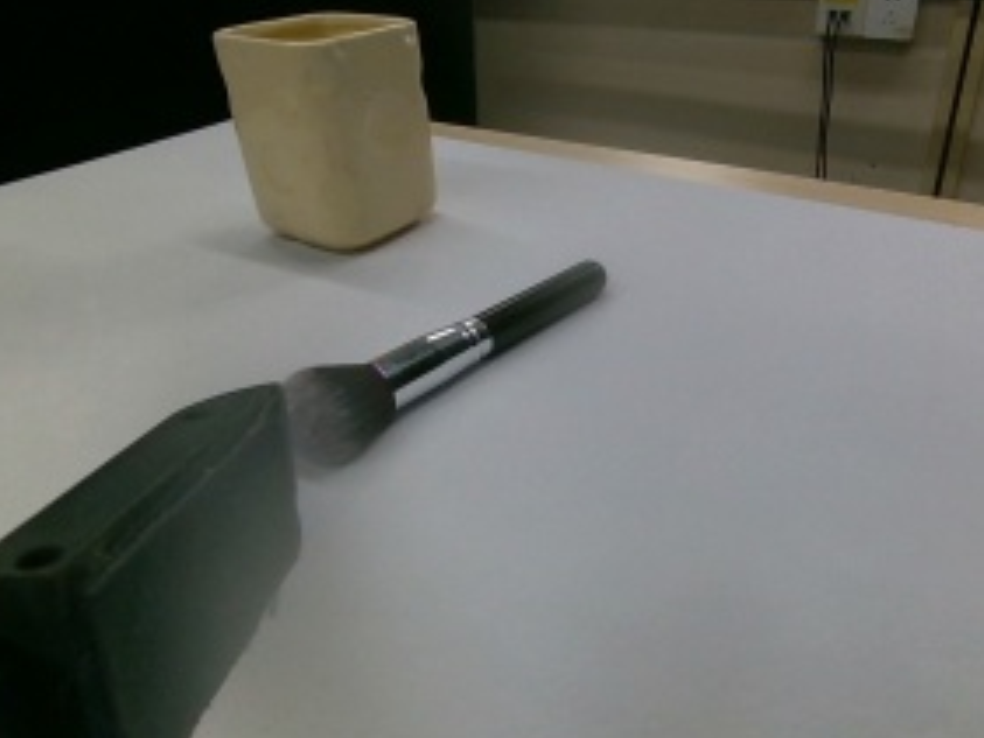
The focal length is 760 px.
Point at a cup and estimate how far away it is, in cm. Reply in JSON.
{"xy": [320, 71], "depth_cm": 35.6}
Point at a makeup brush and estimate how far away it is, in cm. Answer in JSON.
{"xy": [348, 400], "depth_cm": 25.6}
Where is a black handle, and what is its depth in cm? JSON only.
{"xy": [537, 306], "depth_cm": 32.6}
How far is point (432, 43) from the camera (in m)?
1.213
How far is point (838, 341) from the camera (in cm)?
31.8
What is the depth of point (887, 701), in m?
0.179
